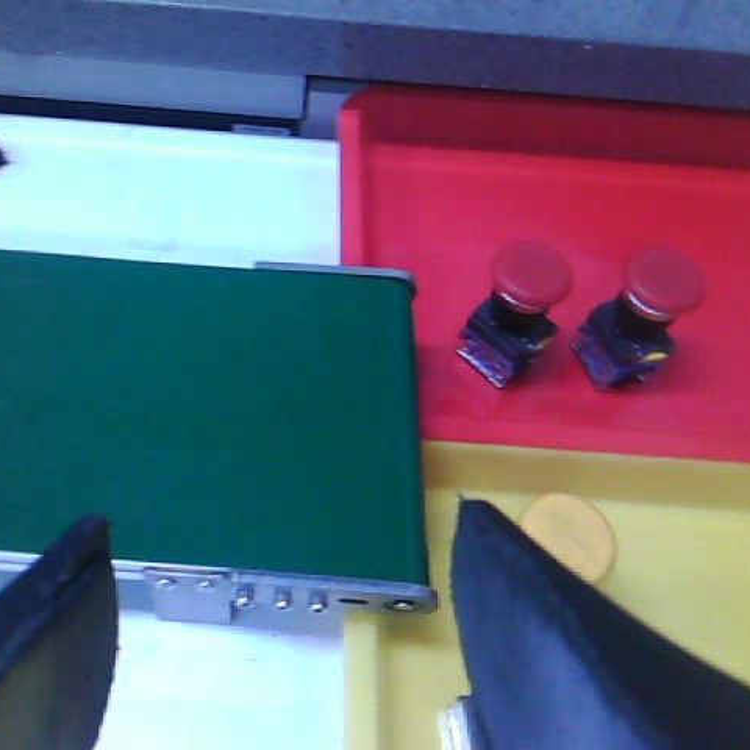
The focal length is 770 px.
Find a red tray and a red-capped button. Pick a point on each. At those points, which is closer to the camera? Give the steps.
Red tray: at (453, 175), depth: about 50.6 cm
Red-capped button: at (533, 277), depth: about 36.4 cm
Depths: 36.4 < 50.6
Answer: red-capped button
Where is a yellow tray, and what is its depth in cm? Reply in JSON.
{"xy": [696, 524], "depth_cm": 38.2}
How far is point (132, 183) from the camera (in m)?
0.497
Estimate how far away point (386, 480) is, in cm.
31.5
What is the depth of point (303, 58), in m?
0.464
